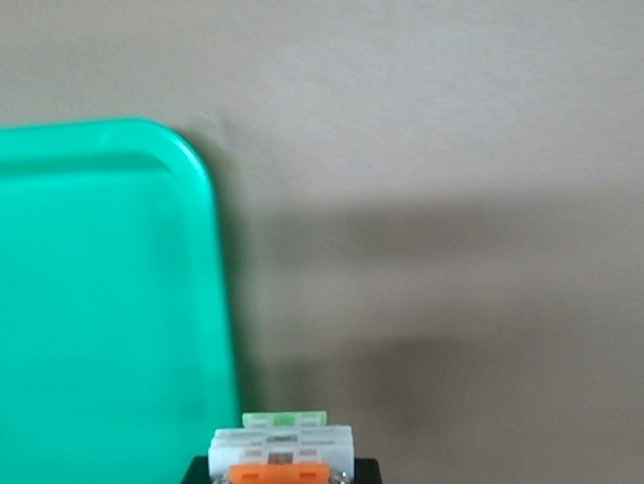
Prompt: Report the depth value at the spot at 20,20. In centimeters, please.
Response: About 27.8cm.

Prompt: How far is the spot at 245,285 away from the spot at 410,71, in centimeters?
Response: About 13.0cm.

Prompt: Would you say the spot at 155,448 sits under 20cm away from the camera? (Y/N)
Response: N.

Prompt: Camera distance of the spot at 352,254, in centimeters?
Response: About 27.4cm.

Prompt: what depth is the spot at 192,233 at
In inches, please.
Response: About 10.0in.

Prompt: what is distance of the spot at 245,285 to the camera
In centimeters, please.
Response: About 28.4cm.

